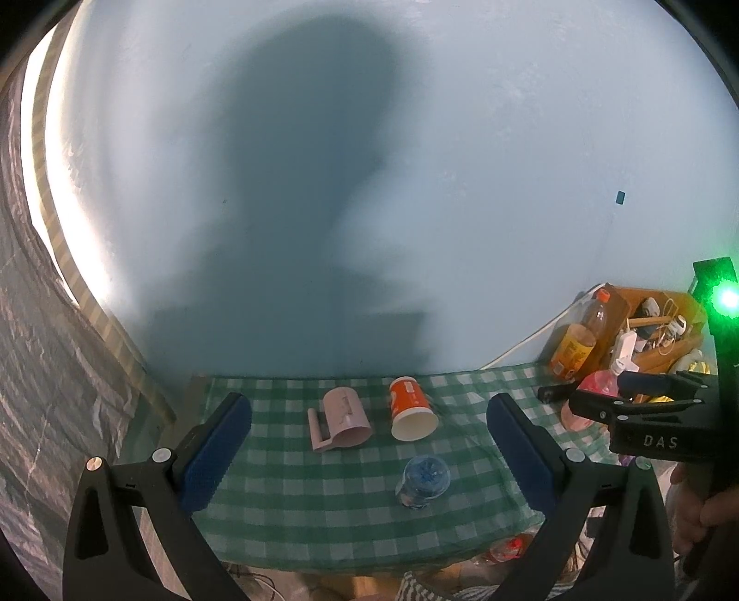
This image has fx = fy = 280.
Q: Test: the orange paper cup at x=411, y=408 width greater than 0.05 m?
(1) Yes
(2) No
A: 1
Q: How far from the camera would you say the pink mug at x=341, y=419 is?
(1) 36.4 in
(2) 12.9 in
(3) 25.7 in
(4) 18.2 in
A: 4
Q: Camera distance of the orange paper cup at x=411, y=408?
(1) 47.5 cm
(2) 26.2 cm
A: 1
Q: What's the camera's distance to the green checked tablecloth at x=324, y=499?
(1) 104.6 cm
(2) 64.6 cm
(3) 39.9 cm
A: 3
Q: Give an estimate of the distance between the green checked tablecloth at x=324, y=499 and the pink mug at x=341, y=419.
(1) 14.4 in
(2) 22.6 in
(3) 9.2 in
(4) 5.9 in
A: 4
